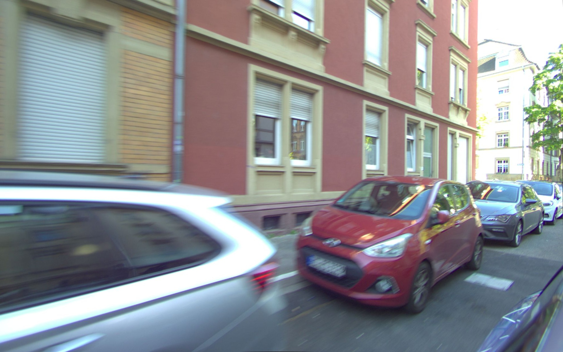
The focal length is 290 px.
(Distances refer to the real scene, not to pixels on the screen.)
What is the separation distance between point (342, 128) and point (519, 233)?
15.7 feet

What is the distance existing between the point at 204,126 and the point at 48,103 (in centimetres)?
241

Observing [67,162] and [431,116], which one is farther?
[431,116]

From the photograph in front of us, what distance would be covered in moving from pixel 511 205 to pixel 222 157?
6634 mm

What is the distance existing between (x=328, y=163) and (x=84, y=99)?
18.8 ft

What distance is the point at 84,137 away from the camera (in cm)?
457

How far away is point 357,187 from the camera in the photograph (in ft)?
15.3

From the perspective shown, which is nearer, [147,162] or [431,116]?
[147,162]

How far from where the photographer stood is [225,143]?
19.6 ft

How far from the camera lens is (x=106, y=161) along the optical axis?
459cm

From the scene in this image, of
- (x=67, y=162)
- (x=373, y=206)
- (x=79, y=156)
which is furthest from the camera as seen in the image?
(x=373, y=206)

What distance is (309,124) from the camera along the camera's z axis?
26.0 feet

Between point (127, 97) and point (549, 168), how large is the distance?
55.0 metres

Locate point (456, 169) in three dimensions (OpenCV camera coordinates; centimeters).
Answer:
(886, -16, 1441)

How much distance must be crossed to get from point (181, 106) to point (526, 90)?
4242cm

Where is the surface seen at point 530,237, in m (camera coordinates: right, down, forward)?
(6.61, 1.62, 7.60)

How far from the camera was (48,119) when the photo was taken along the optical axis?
4.29 metres

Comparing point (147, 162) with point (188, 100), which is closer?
point (147, 162)

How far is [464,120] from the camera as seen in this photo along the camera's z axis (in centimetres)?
1466

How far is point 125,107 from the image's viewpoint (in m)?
4.78

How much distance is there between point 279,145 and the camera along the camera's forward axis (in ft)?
23.7

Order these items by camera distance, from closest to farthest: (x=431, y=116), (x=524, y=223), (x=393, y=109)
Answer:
(x=524, y=223)
(x=393, y=109)
(x=431, y=116)

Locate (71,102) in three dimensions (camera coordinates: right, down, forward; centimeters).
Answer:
(-317, -103, 446)
